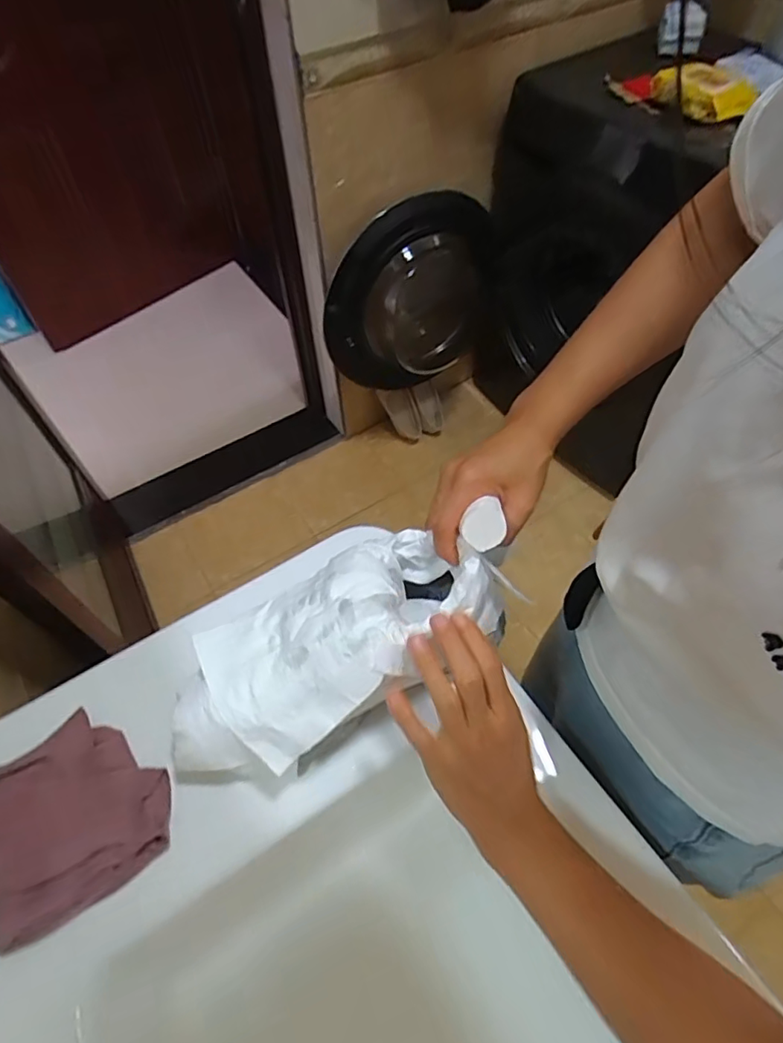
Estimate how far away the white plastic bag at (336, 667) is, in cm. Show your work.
Edges: (173, 751), (490, 562)
True size: about 28.1 cm
Apparent size = sqrt((490 - 173)^2 + (751 - 562)^2) = 369 px
Focal length: about 580 px
Distance from the camera = focal length * true size / apparent size = 580 * 28.1 / 369 = 44.2 cm
